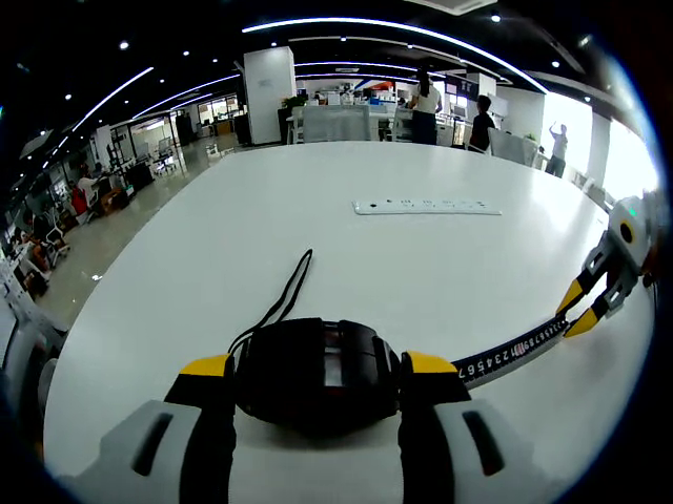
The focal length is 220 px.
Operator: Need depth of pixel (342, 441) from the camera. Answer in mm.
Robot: Roughly 106 millimetres from the viewpoint.
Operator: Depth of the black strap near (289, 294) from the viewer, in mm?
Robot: The camera is 207 millimetres from the black strap near (289, 294).
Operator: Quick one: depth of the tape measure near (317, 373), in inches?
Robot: Estimated at 2.9 inches.
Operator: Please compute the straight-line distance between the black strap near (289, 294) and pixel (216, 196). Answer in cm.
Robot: 33.1 centimetres
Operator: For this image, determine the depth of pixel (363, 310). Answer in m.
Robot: Maybe 0.190 metres.
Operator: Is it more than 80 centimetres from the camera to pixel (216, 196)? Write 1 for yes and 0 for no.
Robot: 0
